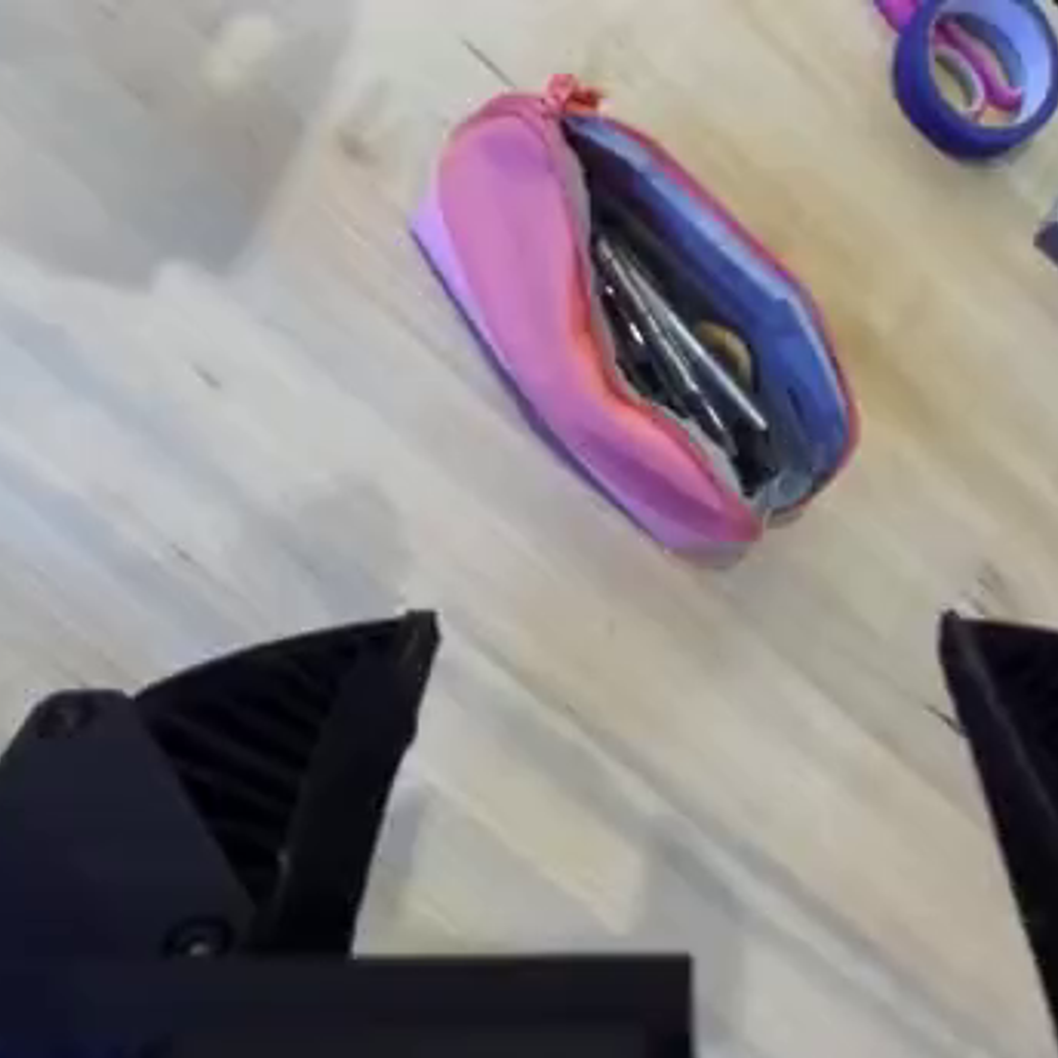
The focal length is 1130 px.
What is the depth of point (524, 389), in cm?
50.5
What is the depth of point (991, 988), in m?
0.54
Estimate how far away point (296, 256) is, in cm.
50.1
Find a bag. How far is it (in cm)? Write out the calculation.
Position in the image: (641, 318)
Endpoints: (451, 139), (808, 496)
Size in pixels = √((808 − 451)² + (496 − 139)²) = 505 px
Actual size ≈ 22.2 cm
Depth = focal length × actual size / size in pixels = 1130 × 22.2 / 505 = 49.7 cm
